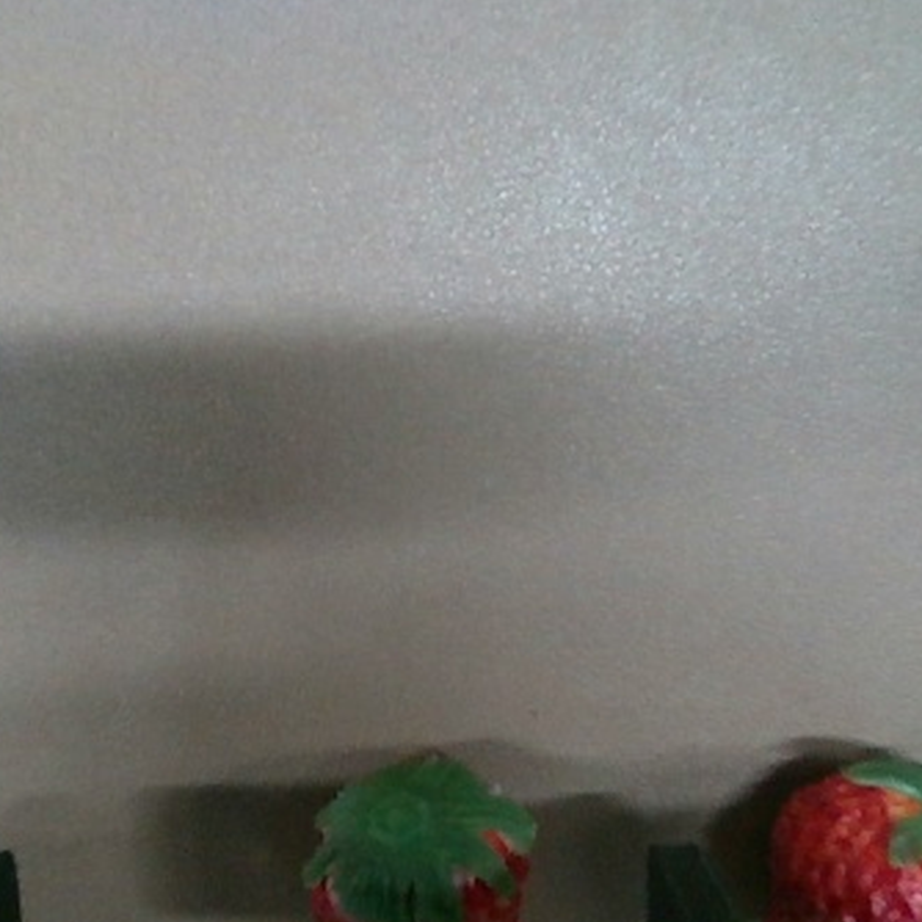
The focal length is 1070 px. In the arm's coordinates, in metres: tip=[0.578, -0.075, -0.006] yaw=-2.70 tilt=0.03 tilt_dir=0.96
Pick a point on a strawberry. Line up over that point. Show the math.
Strawberry: at (415, 876)
Where the gripper would land: (336, 870)
Error right in the picture ≈ 0.013 m
Error up in the picture ≈ 0.011 m
Picture right, in the arm's axes = (cos(yaw), sin(yaw)) = (cos(-2.70), sin(-2.70)) = (-0.904, -0.427)
Picture up, in the arm's axes = (-sin(yaw), cos(yaw)) = (0.427, -0.904)
Move = error right × picture right + error up × picture up = 0.013 × (-0.904, -0.427) + 0.011 × (0.427, -0.904) = (-0.007, -0.015) m
New position = tip + move = (0.578, -0.075) + (-0.007, -0.015) = (0.571, -0.090) m
Length of the move = √((-0.007)² + (-0.015)²) = 0.017 m
Lined up already (within 0.02 m)? 0.017 < 0.02, so yes
